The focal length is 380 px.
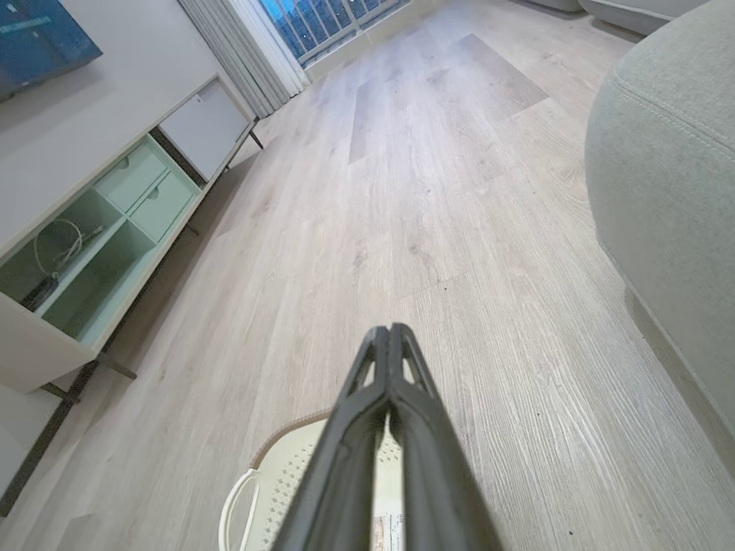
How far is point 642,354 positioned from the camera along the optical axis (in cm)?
51.6

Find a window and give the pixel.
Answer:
(327, 19)

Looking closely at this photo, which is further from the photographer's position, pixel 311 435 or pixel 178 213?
pixel 178 213

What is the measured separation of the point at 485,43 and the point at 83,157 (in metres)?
2.014

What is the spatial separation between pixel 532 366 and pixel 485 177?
612 millimetres

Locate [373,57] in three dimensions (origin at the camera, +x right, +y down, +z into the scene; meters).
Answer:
(0.051, -1.804, 3.138)

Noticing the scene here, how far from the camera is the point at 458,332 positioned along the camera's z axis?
719 millimetres

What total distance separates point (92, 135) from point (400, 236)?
5.830 feet

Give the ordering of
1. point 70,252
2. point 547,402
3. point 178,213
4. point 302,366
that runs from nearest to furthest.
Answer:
point 547,402
point 302,366
point 70,252
point 178,213

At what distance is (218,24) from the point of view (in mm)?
3273

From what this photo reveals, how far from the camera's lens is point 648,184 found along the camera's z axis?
0.314 m

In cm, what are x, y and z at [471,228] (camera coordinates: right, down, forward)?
(25.3, -11.3, 91.6)

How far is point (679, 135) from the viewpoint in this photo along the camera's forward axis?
28.2 centimetres

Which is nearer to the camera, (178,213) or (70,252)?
(70,252)

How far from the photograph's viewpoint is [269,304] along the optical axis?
1175 mm

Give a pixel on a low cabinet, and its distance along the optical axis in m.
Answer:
(89,245), 1.417 m

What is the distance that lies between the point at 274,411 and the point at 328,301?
30.6 centimetres

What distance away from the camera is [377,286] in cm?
95.2

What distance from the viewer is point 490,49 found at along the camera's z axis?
1.770 meters
